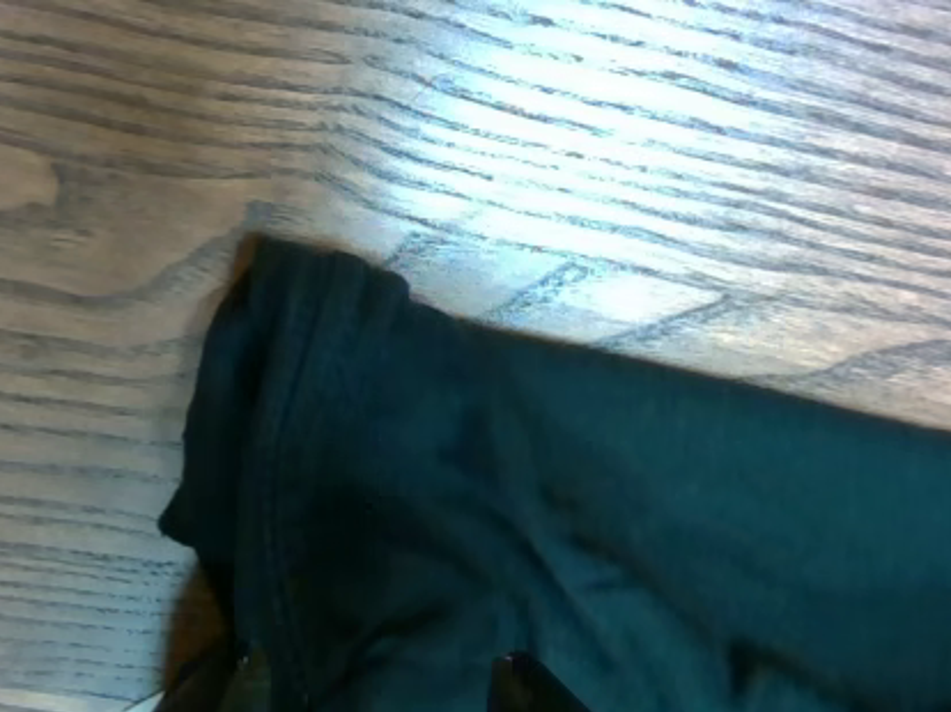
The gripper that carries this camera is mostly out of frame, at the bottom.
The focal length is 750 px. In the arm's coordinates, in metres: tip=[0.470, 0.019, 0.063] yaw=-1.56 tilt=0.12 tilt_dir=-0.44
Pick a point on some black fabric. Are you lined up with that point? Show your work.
Black fabric: pixel (802, 577)
Spot straight below the gripper: (362, 465)
Error right in the picture ≈ 0.104 m
Error up in the picture ≈ -0.030 m
Picture right, in the arm's axes = (cos(yaw), sin(yaw)) = (cos(-1.56), sin(-1.56)) = (0.011, -1.000)
Picture up, in the arm's axes = (-sin(yaw), cos(yaw)) = (1.000, 0.011)
Move = error right × picture right + error up × picture up = 0.104 × (0.011, -1.000) + (-0.030) × (1.000, 0.011) = (-0.029, -0.104) m
Target = tip + move = (0.470, 0.019) + (-0.029, -0.104) = (0.441, -0.085) m
Distance to move = √((-0.029)² + (-0.104)²) = 0.108 m
Lined up (within 0.02 m)? 0.108 ≥ 0.02, so no
